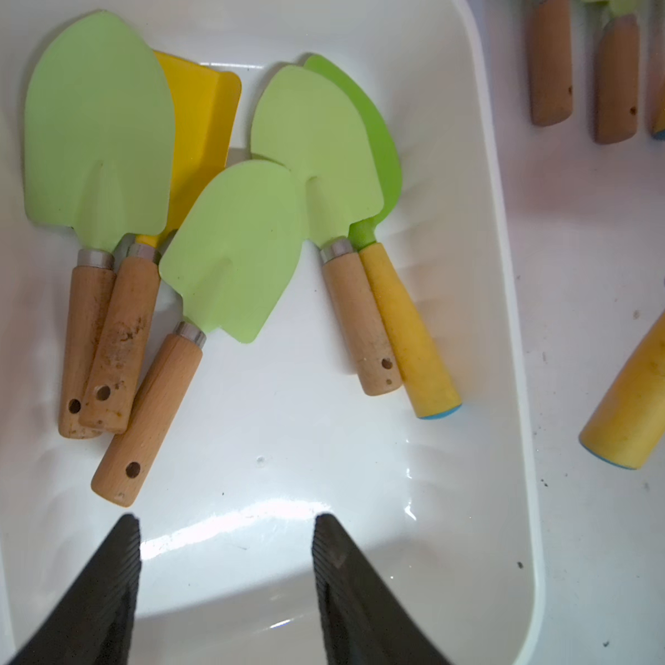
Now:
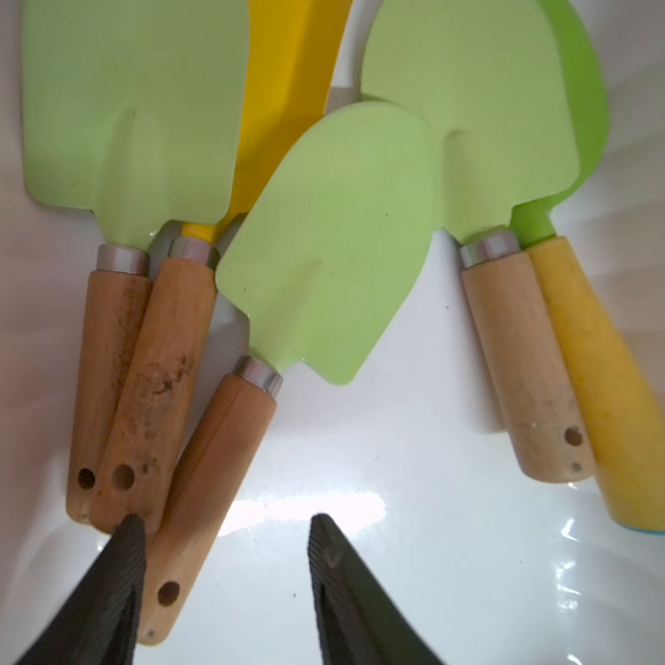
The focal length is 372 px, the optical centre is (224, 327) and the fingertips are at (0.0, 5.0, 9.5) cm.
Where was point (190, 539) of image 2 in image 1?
[146, 436]
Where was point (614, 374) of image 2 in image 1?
[407, 324]
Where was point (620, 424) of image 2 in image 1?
[412, 354]
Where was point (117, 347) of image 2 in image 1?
[94, 315]
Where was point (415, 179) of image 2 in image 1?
[288, 207]
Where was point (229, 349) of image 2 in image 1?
[169, 320]
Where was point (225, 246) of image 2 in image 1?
[164, 249]
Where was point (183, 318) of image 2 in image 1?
[138, 294]
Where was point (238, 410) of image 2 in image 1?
[176, 355]
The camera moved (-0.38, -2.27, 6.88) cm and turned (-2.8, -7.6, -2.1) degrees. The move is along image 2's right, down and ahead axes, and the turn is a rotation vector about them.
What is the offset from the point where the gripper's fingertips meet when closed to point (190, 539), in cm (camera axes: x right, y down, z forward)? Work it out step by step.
In image 1: (146, 436)
Lens distortion: small
Corrected for the turn = (146, 436) rotated by (2.8, 7.6, 2.1) degrees = (194, 413)
Parallax in y = 413 - 539 = -126 px
Pixels from centre = 413 - 327 = 86 px
Depth = (focal length × move down - pixels from centre × move ahead) / parallax = (372 × (-2.27) - 86 × 6.88) / (-126) = (-844.44 - 591.68) / (-126) = -1436.12 / (-126) = 11.4 cm
Right of the camera ≈ -1.1 cm
Down from the camera ≈ 6.1 cm
Offset = (right, down, depth) - fingertips = (-1.1, 6.1, 11.4) - (0.0, 5.0, 9.5) = (-1.1, 1.1, 1.9) cm
Between the fingers? maybe
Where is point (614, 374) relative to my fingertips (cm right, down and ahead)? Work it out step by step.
In image 1: (407, 324)
Lens distortion: small
Corrected for the turn = (407, 324) rotated by (2.8, 7.6, 2.1) degrees = (474, 313)
Parallax in x = 474 - 614 = -140 px
Pixels from centre = 474 - 224 = 250 px
Depth = (focal length × move right - pixels from centre × move ahead) / parallax = (372 × (-0.38) - 250 × 6.88) / (-140) = (-141.36 - 1720) / (-140) = -1861.36 / (-140) = 13.3 cm
Right of the camera = (x - centre x) × depth / focal length = (614 - 224) × 13.3 / 372 = 13.9 cm
Down from the camera = (y - centre y) × depth / focal length = (374 - 327) × 13.3 / 372 = 1.7 cm
Offset = (right, down, depth) - fingertips = (13.9, 1.7, 13.3) - (0.0, 5.0, 9.5) = (13.9, -3.3, 3.8) cm
Between the fingers? no
